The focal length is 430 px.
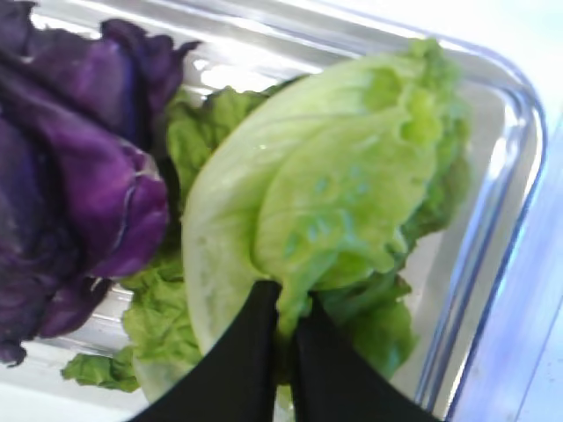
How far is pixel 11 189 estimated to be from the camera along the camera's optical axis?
0.110m

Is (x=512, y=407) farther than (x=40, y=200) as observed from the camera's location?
Yes

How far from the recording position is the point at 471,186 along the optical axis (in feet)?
0.498

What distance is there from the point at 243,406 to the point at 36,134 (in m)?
0.092

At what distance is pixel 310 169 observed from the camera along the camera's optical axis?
0.318 ft

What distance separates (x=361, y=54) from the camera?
0.145 meters

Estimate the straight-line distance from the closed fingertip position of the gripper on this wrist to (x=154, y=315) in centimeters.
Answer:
4.9

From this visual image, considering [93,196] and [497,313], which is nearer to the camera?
[93,196]

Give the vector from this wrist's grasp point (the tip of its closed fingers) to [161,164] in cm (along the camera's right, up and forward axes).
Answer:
(-3.6, 4.3, 0.8)

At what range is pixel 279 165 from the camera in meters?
0.103

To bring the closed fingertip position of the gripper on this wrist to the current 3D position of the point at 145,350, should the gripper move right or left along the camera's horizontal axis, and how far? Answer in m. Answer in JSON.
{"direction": "left", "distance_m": 0.045}

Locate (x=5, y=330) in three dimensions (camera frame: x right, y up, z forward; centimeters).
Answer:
(-8.5, -4.0, 13.2)

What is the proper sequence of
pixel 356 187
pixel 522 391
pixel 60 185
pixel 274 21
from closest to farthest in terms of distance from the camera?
pixel 356 187 → pixel 60 185 → pixel 274 21 → pixel 522 391

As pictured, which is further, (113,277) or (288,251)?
(113,277)

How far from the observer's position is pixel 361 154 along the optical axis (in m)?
0.095

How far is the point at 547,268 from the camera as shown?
0.158 meters

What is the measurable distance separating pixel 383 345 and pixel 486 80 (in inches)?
3.78

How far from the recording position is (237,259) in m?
0.107

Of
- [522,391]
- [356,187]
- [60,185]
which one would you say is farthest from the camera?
[522,391]

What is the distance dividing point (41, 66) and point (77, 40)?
0.040ft

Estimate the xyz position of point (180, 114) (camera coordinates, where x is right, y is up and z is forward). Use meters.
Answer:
(-0.030, 0.024, 0.126)

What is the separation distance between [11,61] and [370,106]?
0.097 m

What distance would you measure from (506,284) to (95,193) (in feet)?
0.470

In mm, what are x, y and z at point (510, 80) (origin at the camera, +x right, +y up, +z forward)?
(78, 40, 148)

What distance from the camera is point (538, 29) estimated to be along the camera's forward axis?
146 mm

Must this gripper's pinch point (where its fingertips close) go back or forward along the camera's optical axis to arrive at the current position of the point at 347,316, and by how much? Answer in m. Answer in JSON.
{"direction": "back", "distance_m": 0.018}
